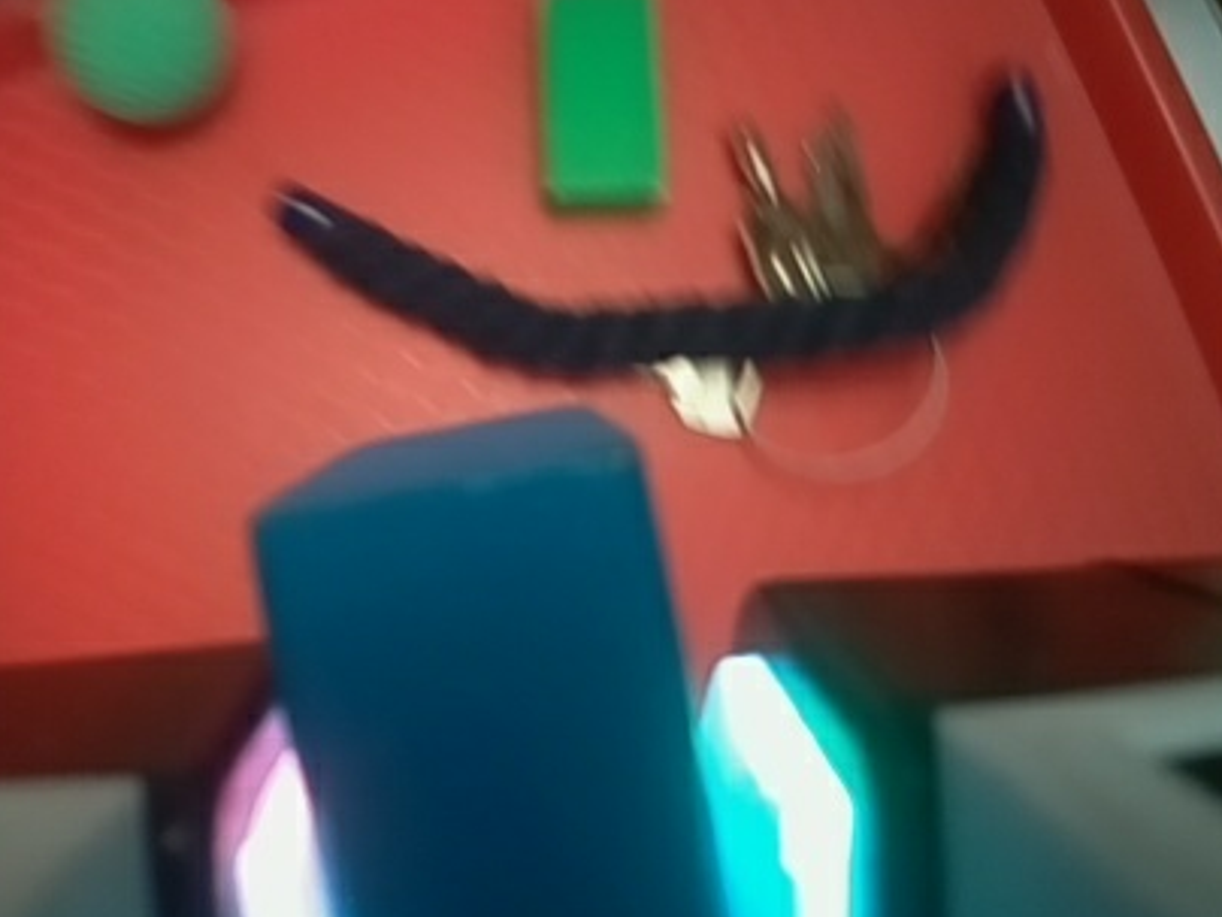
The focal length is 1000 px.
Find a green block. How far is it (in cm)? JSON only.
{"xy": [603, 140], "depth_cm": 25.2}
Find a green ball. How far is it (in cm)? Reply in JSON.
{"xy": [140, 25], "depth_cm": 23.6}
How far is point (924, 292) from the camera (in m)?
0.247
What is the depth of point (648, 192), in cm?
25.2
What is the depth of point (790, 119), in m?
0.266
